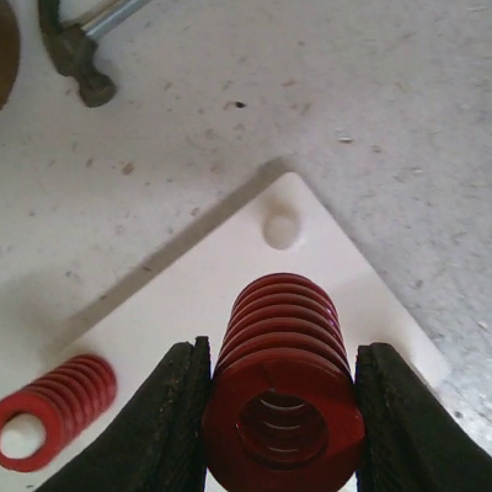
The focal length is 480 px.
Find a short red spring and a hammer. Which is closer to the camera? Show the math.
Short red spring: at (68, 399), depth: about 18.5 cm
Hammer: at (70, 43), depth: about 22.8 cm
Depths: 18.5 < 22.8
Closer: short red spring
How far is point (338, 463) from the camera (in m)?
0.086
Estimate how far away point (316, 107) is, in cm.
23.8
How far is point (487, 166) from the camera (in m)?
0.234
